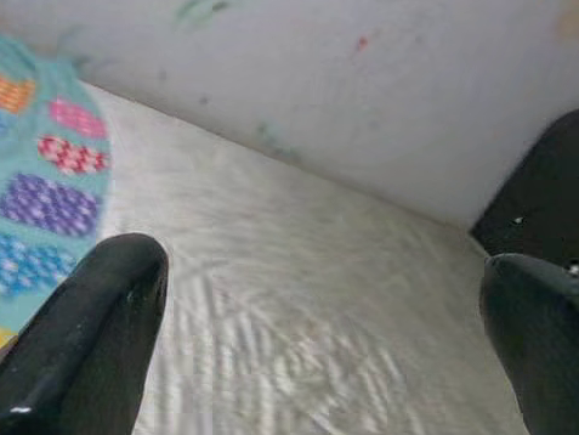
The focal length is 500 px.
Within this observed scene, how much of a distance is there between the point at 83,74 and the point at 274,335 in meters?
0.883

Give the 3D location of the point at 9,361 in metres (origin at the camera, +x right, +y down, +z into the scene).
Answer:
(-0.035, 0.018, 0.061)

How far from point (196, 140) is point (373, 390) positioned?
77.0cm

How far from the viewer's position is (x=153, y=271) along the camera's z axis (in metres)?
0.089

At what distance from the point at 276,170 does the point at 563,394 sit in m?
1.270

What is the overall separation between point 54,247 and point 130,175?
29.1 cm

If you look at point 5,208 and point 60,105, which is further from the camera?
point 60,105

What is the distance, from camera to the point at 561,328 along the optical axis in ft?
0.244

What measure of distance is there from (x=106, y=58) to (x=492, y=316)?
130.8 centimetres

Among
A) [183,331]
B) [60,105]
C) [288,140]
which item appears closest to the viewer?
[183,331]

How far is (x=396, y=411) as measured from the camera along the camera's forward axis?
2.357ft

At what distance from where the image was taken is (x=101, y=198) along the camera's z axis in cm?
82.4

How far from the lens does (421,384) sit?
0.808 meters

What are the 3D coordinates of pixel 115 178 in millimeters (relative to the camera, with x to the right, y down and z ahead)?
(-315, -71, 904)

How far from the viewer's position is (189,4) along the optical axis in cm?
121.7

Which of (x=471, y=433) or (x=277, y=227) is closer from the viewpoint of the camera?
(x=471, y=433)

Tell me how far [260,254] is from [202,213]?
0.460 feet

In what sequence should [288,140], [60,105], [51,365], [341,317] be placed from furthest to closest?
[288,140], [60,105], [341,317], [51,365]

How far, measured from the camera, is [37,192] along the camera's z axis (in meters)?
0.755

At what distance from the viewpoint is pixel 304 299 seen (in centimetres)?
85.9

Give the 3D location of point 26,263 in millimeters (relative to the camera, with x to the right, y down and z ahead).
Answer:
(-331, 57, 622)

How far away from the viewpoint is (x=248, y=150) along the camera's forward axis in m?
1.365

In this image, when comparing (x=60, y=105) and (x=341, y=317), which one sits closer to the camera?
(x=341, y=317)
